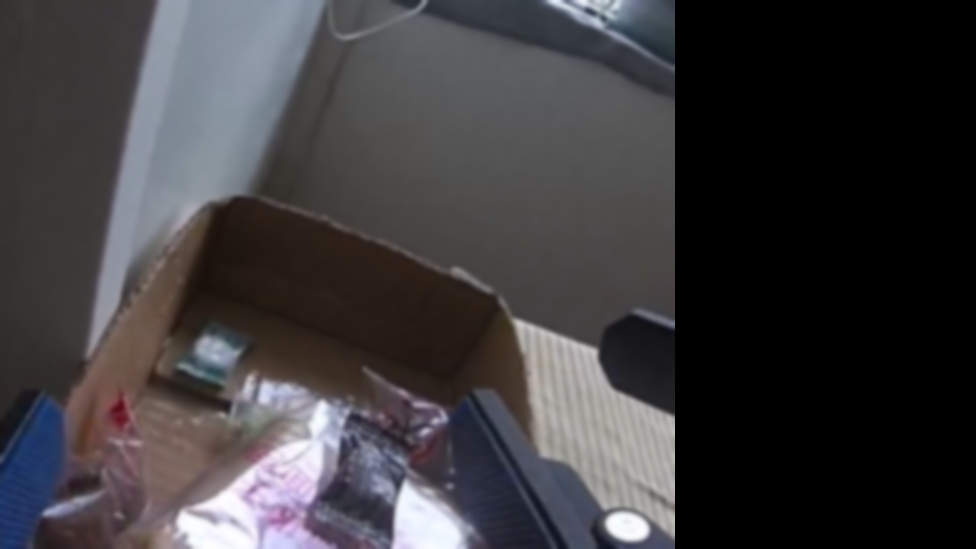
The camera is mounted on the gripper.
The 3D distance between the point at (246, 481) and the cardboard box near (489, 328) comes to 18.8 cm.
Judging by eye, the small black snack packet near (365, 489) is 19.7 cm from the camera.
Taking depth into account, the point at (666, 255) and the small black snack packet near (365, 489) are 80.6 cm apart.
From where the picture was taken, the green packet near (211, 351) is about 29.7 cm away.
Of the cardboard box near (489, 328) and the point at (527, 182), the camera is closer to the cardboard box near (489, 328).
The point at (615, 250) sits 84.9 cm from the camera.
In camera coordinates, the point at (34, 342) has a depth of 19.5 cm.
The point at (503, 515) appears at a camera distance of 9.2 cm.
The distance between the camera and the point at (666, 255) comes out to 84.5 cm.
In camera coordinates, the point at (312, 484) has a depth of 19.3 cm.
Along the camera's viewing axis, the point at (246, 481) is 18.5 cm out.
